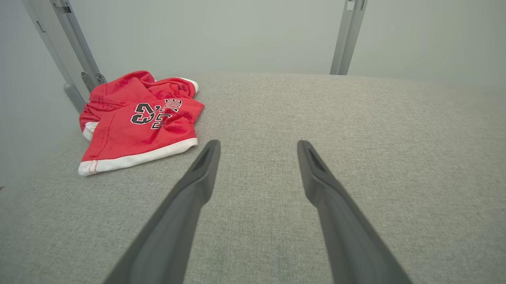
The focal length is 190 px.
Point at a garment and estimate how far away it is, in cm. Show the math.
Pixel: (141, 113)
Endpoints: (82, 132), (197, 101)
Apparent span = sqrt((197 - 82)^2 + (132 - 101)^2) = 119 px
True span: about 15.5 cm
Depth = focal length * true span / apparent span = 190 * 15.5 / 119 = 24.7 cm
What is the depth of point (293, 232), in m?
0.16
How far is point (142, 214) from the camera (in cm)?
17.5
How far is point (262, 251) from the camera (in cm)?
15.2
